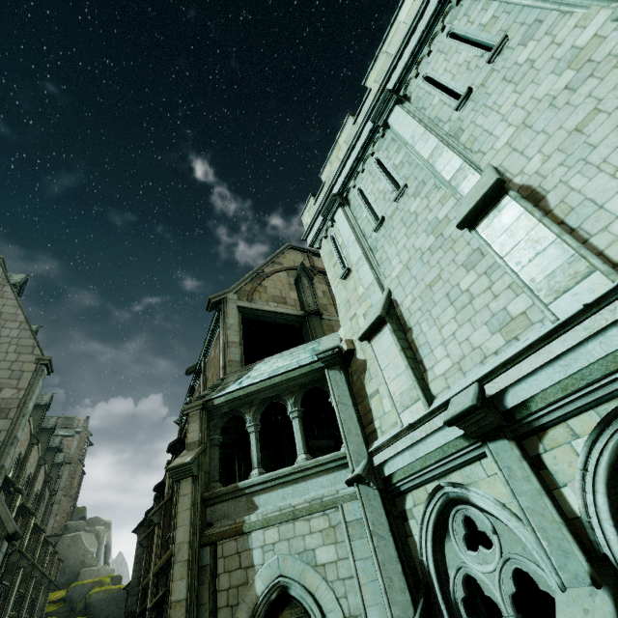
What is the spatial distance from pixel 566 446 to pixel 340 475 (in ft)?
16.0

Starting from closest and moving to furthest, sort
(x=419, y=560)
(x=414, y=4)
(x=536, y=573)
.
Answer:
(x=536, y=573), (x=419, y=560), (x=414, y=4)

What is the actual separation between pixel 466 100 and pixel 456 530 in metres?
8.84

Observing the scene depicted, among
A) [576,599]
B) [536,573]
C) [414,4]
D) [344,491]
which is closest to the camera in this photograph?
[576,599]

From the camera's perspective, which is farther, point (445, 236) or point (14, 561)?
point (14, 561)

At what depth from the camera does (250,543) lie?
7.17m

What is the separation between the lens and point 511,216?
4914 millimetres

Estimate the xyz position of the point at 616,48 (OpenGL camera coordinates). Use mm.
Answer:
(4401, 3724, -4422)

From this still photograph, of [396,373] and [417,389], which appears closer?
[417,389]

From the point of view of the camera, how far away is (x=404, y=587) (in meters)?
5.55

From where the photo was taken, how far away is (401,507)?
645 cm

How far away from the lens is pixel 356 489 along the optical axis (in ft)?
21.8

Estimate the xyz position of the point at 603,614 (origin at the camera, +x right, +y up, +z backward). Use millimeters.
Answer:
(3092, -3203, -3238)

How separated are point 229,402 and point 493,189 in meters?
8.61

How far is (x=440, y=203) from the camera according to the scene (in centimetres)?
705

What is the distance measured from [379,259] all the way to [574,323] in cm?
536

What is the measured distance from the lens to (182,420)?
21750 mm

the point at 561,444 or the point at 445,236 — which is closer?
the point at 561,444

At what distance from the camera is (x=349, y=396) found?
25.9ft

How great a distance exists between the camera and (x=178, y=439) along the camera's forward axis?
11.2 metres

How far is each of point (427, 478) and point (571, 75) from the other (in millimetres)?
7277

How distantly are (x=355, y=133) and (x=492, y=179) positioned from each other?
6.84 m

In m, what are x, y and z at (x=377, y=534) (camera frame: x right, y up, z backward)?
(1.35, -4.47, -6.12)
